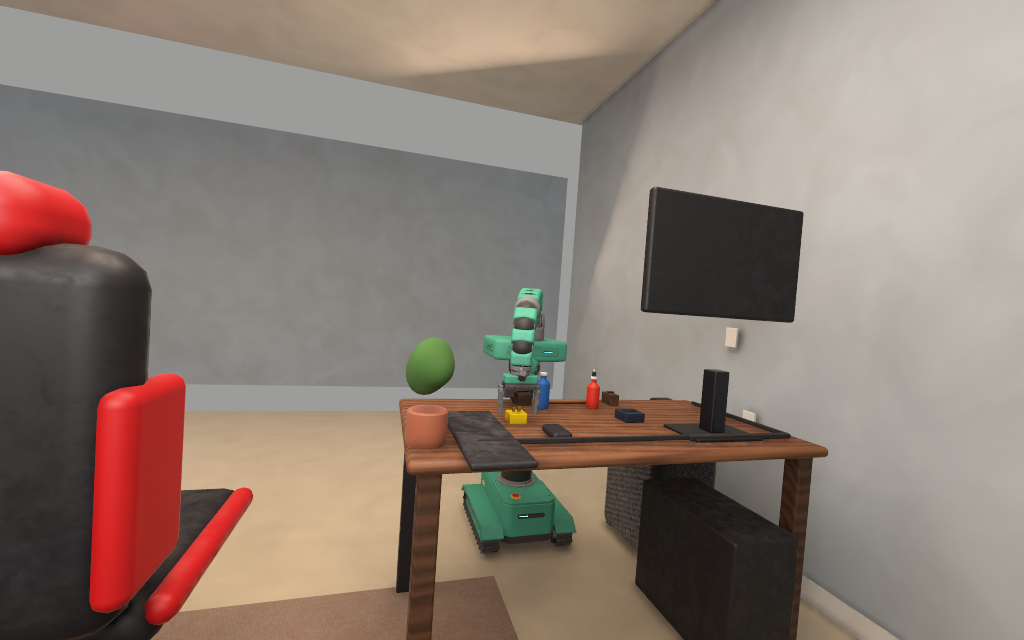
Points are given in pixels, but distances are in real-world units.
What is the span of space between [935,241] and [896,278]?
0.158 metres

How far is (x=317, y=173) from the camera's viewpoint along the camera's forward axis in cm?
511.5

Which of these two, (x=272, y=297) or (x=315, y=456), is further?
(x=272, y=297)

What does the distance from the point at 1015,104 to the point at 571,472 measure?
265.7cm

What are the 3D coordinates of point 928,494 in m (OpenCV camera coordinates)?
(1.371, 0.575, 1.403)

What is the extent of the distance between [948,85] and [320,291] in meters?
5.357

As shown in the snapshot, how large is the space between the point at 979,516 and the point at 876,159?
4.083ft

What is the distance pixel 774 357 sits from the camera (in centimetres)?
198.5

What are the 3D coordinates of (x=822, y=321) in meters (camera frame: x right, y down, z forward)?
(1.295, 0.006, 1.777)

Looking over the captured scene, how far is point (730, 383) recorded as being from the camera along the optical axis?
2.227 meters

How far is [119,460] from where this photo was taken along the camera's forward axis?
2.228 ft

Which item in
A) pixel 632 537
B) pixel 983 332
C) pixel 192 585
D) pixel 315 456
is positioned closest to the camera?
pixel 192 585

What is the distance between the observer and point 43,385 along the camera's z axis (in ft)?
2.116

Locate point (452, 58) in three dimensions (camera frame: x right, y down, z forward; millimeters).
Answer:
(-457, -2007, 3271)

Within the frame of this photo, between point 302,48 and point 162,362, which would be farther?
point 162,362

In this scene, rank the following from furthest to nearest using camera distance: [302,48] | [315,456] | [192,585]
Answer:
1. [302,48]
2. [315,456]
3. [192,585]

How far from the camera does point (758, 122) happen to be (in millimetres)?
2152

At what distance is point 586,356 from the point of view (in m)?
3.825

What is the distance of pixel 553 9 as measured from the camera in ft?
8.733

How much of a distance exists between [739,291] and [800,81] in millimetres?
1229

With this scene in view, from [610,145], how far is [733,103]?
1.390m

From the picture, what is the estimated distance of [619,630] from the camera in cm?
152.5

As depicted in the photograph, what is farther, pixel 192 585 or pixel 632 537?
pixel 632 537
